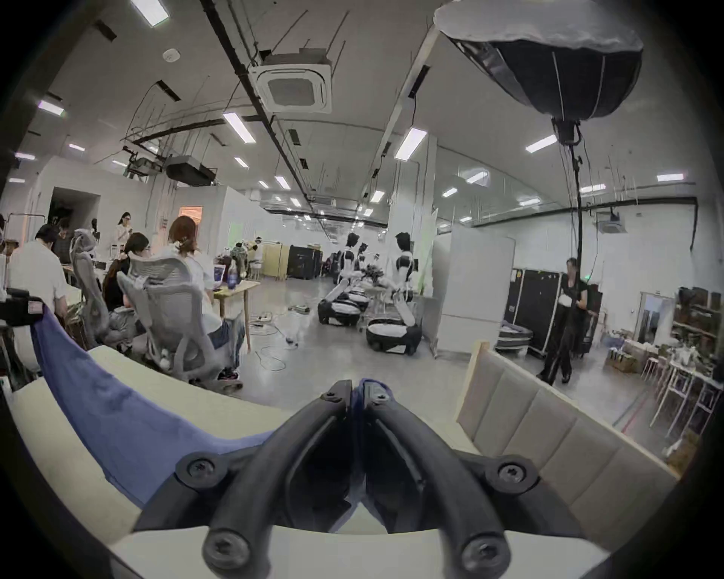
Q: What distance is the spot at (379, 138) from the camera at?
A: 493.7 centimeters
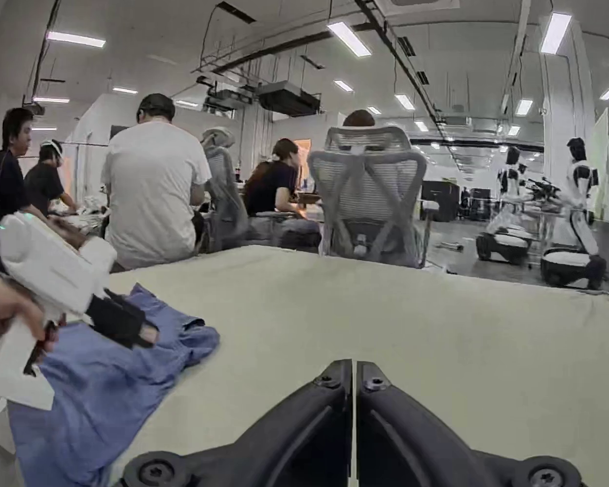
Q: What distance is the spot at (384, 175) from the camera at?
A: 102.1 centimeters
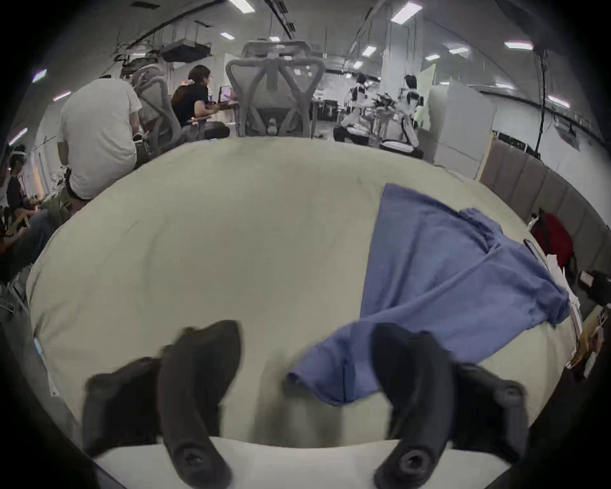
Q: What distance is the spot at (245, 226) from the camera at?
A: 25.3 centimeters
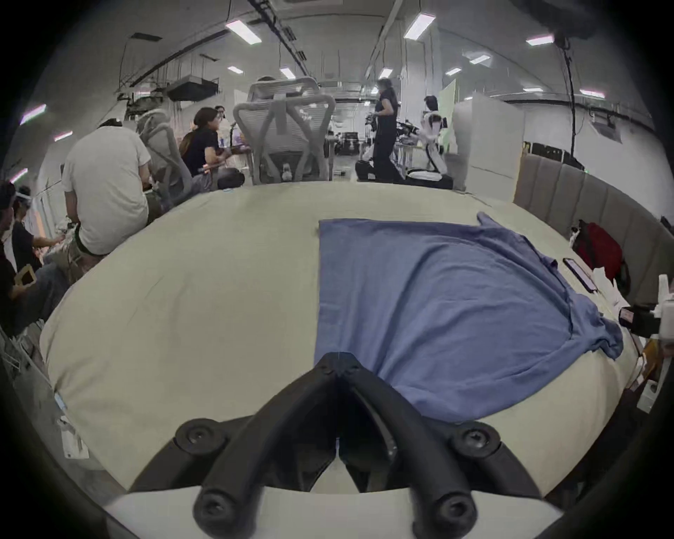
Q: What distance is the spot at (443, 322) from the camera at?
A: 22.1 centimeters
